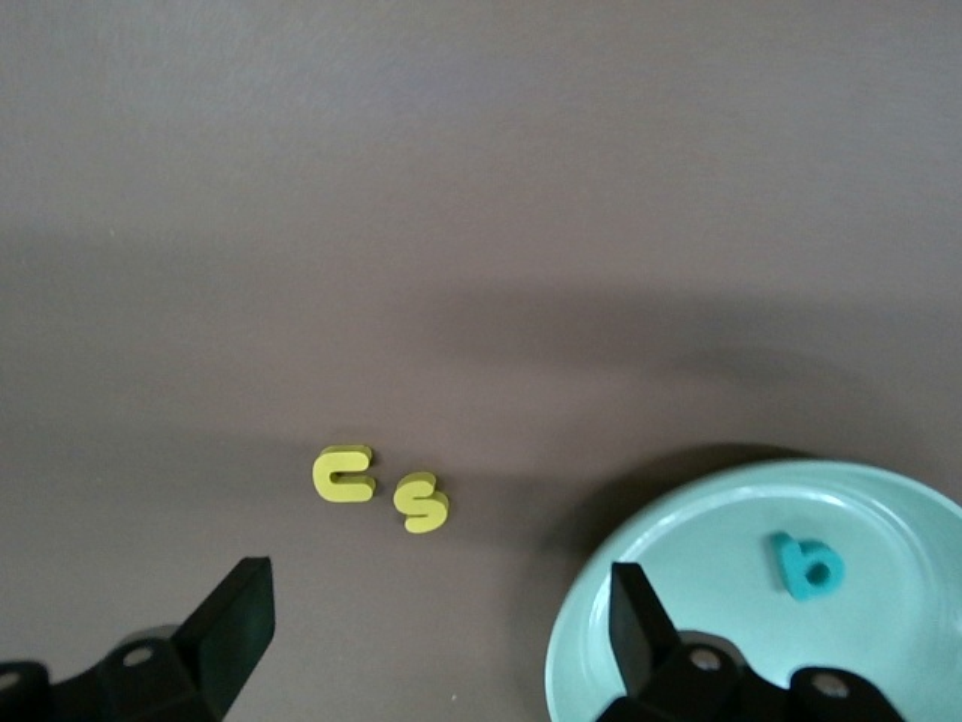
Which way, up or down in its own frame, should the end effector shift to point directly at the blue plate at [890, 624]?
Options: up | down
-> down
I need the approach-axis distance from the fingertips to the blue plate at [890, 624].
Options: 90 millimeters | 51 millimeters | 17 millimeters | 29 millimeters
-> 90 millimeters
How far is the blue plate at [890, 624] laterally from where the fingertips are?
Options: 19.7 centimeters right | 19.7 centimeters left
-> 19.7 centimeters right
